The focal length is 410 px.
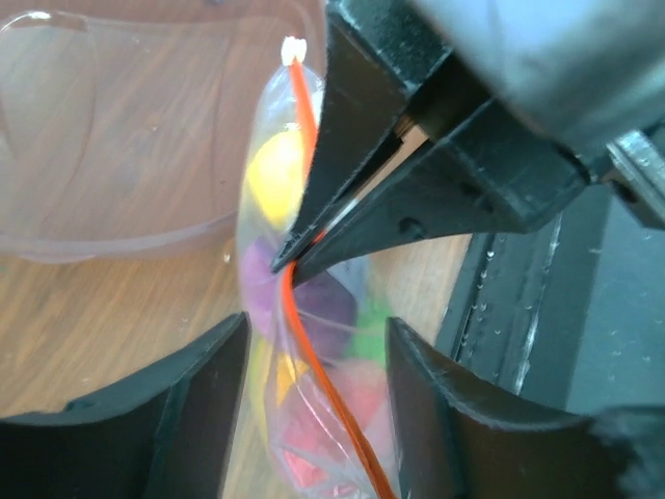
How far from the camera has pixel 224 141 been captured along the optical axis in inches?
17.77

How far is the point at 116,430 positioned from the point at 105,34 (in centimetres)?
56.8

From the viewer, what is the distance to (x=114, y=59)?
473 millimetres

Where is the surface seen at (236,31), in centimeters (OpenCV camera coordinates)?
(-12.6, -27.1, 49.2)

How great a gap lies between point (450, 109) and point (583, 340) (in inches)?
16.09

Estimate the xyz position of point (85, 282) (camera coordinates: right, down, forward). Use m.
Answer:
(-0.256, 0.030, 0.405)

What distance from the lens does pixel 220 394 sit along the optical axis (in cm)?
10.9

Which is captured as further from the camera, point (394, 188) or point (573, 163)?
point (394, 188)

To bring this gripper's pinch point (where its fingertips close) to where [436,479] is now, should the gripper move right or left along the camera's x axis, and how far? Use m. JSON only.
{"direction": "right", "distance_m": 0.026}

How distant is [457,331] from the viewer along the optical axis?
408 millimetres

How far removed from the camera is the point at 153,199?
431 millimetres

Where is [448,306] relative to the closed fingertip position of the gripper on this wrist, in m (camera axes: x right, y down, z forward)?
(0.120, 0.030, 0.266)

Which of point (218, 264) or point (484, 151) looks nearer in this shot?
point (484, 151)

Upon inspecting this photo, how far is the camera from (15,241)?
0.409 m

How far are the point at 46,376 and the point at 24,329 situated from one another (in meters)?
0.054

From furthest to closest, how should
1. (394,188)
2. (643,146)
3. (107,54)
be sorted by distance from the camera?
1. (107,54)
2. (394,188)
3. (643,146)

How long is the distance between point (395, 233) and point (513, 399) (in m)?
0.051

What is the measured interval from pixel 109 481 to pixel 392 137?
3.29 inches

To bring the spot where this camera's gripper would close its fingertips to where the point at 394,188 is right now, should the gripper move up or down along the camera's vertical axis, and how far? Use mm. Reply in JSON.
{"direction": "up", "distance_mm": 40}

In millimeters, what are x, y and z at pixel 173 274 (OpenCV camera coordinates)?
(-169, 22, 411)

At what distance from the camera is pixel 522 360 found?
396mm

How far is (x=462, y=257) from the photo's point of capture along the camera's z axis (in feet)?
1.404

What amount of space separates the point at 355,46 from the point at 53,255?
0.452 meters

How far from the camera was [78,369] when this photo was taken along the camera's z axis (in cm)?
38.3

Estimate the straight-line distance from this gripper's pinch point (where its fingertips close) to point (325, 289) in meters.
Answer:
0.041

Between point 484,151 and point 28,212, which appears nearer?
point 484,151

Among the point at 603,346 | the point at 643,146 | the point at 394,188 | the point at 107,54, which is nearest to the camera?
the point at 643,146
